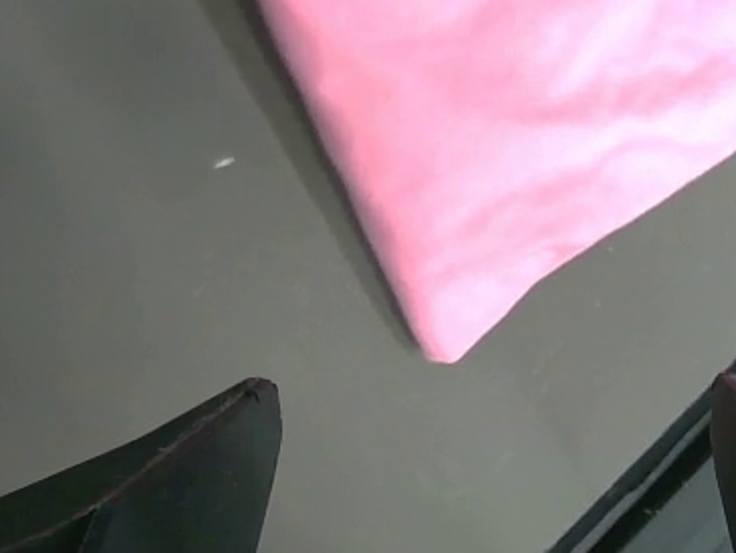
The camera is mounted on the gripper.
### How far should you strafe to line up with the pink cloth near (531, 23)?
right by 11 millimetres

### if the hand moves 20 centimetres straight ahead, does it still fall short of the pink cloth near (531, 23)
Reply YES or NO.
NO

